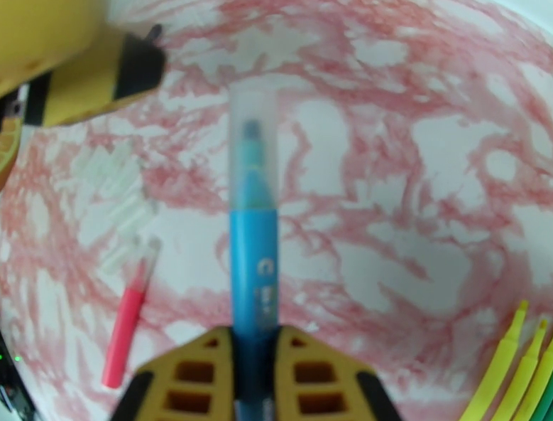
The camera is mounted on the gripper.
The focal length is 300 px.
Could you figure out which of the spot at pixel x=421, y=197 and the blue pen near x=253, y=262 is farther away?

The spot at pixel x=421, y=197

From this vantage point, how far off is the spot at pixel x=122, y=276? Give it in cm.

21.6 cm

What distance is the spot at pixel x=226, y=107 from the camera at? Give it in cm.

23.6 cm

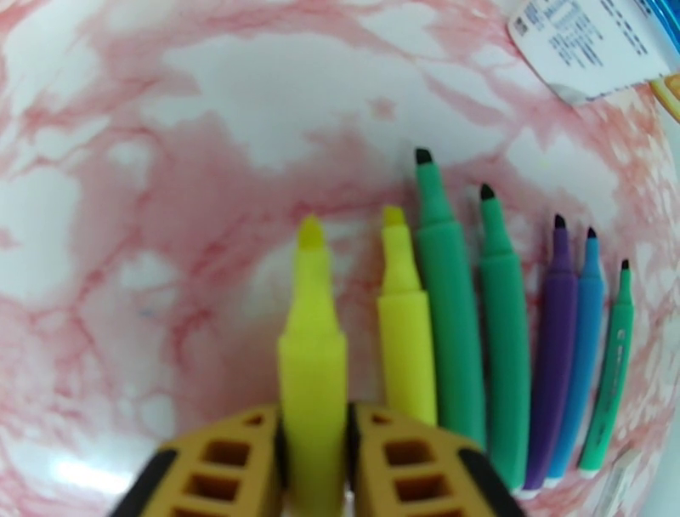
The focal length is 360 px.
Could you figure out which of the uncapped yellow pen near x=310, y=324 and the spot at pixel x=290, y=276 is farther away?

The spot at pixel x=290, y=276

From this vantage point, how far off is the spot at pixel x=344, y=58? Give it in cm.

11.7 cm

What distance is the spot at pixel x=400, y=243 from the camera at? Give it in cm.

10.1 cm

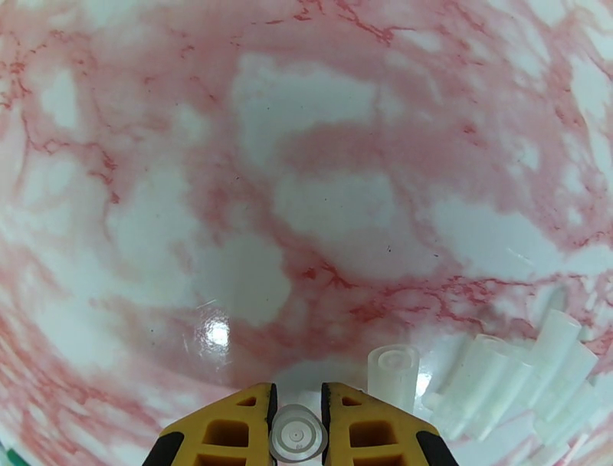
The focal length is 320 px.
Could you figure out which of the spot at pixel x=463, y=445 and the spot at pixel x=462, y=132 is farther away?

The spot at pixel x=463, y=445

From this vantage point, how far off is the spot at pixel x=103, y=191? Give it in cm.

8.2 cm

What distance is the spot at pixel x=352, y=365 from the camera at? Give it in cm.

9.2 cm

